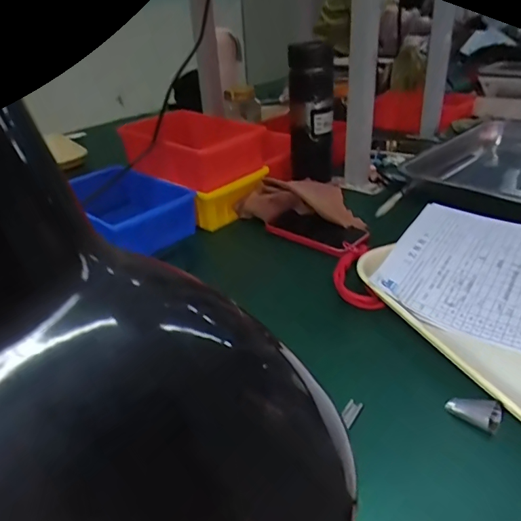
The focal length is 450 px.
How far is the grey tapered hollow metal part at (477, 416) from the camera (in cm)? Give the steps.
Edges: (447, 401), (499, 426)
Physical size ≈ 4.3 cm
Apparent size = √((499 − 447)² + (426 − 401)²) = 58 px
Depth = focal length × physical size ÷ apparent size = 450 × 4.3 ÷ 58 = 33.4 cm
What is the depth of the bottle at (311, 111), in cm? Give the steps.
Edges: (310, 40), (310, 179)
Physical size ≈ 20.3 cm
Apparent size = 179 − 40 = 139 px
Depth = focal length × physical size ÷ apparent size = 450 × 20.3 ÷ 139 = 65.7 cm
